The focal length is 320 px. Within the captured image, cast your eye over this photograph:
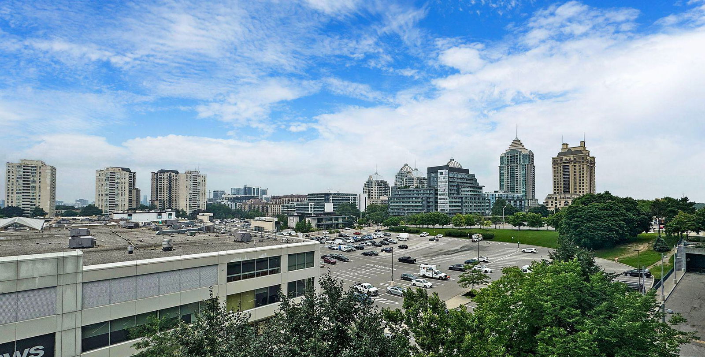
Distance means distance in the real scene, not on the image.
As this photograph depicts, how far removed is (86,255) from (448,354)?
2252 cm

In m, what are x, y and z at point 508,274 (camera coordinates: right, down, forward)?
(11.20, 6.87, 23.05)

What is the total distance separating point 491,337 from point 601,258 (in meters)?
57.1

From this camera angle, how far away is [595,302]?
1673 centimetres

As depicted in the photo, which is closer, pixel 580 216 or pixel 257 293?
pixel 257 293

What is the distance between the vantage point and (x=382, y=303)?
35.0 meters

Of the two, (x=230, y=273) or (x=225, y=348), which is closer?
(x=225, y=348)

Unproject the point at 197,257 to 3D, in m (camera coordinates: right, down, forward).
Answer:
(-9.58, 4.86, 19.88)

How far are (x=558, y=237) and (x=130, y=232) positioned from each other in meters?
78.3

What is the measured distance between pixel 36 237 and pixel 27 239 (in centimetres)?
146

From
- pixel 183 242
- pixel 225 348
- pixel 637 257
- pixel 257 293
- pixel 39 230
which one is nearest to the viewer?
pixel 225 348

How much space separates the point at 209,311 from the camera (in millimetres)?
11359

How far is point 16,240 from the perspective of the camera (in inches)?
1061

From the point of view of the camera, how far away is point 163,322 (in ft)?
45.1

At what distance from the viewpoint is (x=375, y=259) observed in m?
61.4

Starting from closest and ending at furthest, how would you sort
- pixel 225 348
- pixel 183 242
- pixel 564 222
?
1. pixel 225 348
2. pixel 183 242
3. pixel 564 222

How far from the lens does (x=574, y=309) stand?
15719 mm

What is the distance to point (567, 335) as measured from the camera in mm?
15008

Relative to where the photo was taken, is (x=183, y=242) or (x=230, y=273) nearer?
(x=230, y=273)

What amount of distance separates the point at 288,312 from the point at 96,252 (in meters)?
18.2

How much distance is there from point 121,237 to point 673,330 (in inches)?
1619

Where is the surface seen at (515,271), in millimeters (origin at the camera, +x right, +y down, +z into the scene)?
(11776, 6740, 23250)

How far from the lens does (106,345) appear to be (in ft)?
54.2
